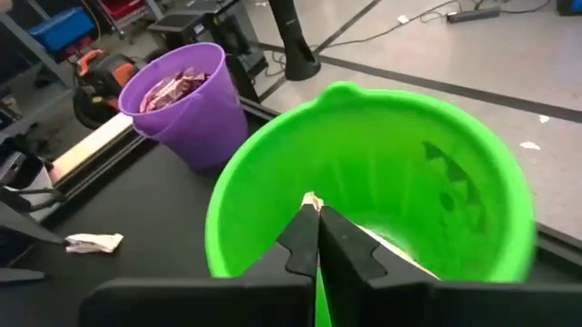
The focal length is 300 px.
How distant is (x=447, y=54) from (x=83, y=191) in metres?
1.957

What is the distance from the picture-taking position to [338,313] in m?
0.076

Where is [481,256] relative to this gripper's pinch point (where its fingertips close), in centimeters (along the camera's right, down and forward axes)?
(9.0, 3.0, 4.7)

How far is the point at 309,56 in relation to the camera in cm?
202.1

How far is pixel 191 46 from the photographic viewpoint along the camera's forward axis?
1.341ft

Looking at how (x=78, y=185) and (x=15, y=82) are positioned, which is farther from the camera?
(x=15, y=82)

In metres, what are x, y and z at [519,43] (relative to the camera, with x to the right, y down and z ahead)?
(1.276, -0.688, 1.647)

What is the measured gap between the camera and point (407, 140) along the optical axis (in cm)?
20.8

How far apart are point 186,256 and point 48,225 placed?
0.846 feet

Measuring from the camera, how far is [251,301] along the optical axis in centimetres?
3.5

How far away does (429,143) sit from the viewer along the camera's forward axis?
0.195 meters

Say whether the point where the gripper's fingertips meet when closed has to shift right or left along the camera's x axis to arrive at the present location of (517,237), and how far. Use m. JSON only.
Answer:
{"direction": "right", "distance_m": 0.084}

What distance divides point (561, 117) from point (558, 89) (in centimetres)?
19.3

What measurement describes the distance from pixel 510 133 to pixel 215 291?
159.2 centimetres

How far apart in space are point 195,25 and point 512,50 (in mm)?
1909

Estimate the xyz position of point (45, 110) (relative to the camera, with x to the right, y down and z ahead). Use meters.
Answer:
(-1.752, -0.388, 2.064)

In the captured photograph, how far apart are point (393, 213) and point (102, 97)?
1970mm

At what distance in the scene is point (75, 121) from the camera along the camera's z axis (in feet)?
8.280

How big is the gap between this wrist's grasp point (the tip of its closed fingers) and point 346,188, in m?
0.152

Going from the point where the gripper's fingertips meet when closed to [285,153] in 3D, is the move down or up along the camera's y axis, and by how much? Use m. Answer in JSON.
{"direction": "up", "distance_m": 0.028}

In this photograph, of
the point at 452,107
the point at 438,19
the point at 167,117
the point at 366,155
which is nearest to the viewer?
the point at 452,107

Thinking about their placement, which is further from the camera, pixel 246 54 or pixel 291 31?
pixel 246 54

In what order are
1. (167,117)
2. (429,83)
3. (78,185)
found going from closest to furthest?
(167,117), (78,185), (429,83)

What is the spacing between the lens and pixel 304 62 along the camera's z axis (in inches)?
79.04

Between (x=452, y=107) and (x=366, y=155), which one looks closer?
(x=452, y=107)

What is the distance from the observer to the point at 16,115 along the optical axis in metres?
2.081

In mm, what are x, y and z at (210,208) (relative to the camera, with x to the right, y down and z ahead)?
(-51, 27, 181)
